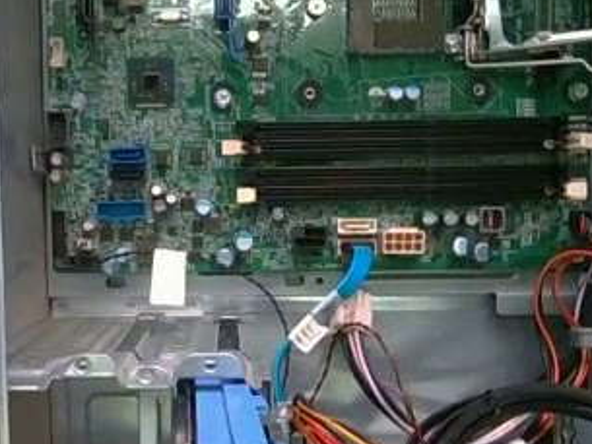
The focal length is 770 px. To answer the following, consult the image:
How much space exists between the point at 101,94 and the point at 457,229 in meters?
0.17

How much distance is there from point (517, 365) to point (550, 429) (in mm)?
32

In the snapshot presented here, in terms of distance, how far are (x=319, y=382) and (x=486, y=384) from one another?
0.260 ft

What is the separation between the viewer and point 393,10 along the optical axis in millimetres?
357

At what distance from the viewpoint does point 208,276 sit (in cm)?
35.7

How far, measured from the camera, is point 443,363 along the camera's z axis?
37.4cm

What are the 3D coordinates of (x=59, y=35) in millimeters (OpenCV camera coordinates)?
(-108, -85, 344)

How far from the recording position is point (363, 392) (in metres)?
0.35

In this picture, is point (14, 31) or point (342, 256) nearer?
point (14, 31)

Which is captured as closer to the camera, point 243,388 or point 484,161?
point 243,388

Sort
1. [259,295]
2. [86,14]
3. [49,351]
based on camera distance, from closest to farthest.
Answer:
1. [49,351]
2. [86,14]
3. [259,295]

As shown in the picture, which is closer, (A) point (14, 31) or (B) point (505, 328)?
(A) point (14, 31)

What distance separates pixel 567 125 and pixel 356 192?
94 millimetres

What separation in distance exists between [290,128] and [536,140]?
4.27 inches

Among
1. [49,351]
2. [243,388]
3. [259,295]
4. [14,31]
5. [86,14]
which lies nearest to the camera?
[243,388]

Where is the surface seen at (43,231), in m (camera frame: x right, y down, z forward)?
(-0.116, 0.004, 0.342)

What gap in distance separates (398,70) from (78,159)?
0.15 metres

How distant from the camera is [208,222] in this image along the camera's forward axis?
350 millimetres

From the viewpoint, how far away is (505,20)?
361 mm

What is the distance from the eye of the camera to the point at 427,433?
1.079 feet

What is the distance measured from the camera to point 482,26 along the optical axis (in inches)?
13.97

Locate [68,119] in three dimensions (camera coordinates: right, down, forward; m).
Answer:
(-0.102, -0.046, 0.336)

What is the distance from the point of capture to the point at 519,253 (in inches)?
14.35
